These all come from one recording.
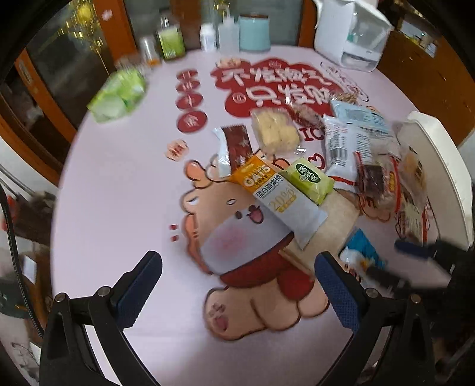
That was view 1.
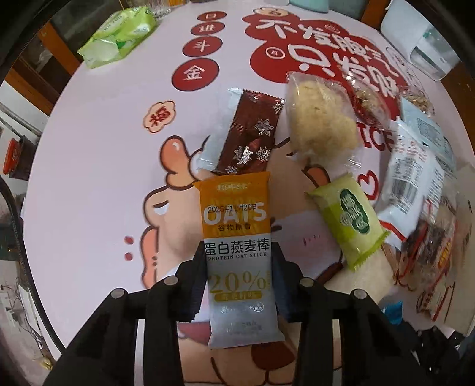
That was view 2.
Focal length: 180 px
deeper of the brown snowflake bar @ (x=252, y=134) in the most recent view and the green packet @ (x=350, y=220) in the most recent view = The brown snowflake bar
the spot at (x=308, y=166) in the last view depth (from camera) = 0.145 m
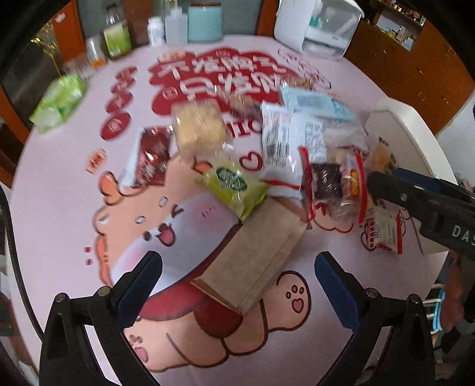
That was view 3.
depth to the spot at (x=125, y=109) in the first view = 0.301 m
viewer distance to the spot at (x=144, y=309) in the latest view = 0.142 m
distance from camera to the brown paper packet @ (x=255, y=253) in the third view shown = 0.163 m
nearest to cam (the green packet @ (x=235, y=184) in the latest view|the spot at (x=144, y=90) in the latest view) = The green packet @ (x=235, y=184) in the latest view
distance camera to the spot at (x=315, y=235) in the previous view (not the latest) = 0.135 m
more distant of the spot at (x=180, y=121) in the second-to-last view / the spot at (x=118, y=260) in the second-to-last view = The spot at (x=180, y=121) in the second-to-last view
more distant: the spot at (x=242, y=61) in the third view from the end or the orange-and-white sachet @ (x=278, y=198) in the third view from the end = The spot at (x=242, y=61) in the third view from the end
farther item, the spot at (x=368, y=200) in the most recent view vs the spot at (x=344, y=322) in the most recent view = The spot at (x=368, y=200) in the most recent view
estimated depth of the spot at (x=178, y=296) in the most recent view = 0.152 m
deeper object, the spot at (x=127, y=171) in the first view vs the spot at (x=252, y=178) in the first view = The spot at (x=127, y=171) in the first view
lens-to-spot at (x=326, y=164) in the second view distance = 0.145 m
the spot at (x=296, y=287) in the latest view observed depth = 0.168 m
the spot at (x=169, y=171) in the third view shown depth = 0.201 m
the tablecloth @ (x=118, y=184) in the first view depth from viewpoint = 0.243 m
